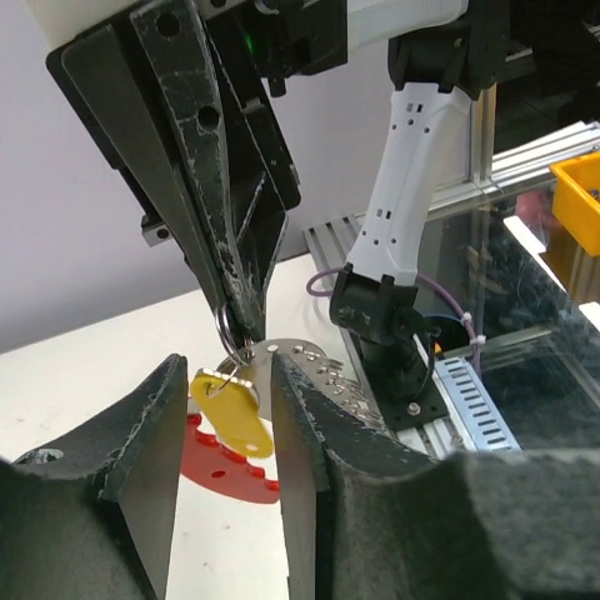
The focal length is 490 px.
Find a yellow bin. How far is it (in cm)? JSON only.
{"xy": [593, 175], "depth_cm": 64.3}
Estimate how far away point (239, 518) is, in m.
0.532
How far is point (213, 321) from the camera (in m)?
0.759
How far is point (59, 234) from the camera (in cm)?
77.7
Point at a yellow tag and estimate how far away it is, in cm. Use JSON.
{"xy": [228, 406], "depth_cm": 17.3}
